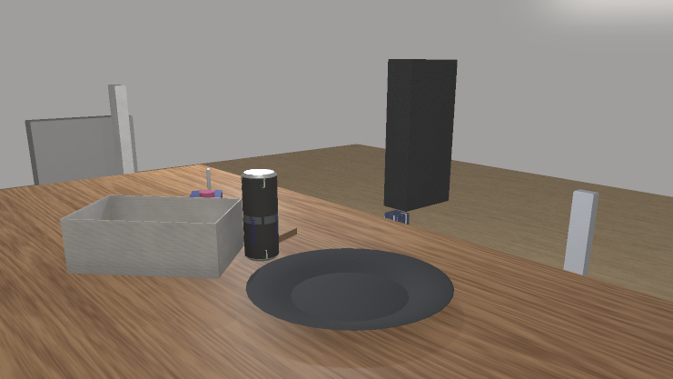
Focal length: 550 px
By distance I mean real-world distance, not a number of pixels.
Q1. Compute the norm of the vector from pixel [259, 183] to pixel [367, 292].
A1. 9 inches

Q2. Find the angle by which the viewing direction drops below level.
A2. 13°

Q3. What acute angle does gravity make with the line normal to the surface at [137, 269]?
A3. 90°

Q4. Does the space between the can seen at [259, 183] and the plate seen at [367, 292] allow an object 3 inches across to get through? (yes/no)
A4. no

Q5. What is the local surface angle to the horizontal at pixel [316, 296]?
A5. 0°

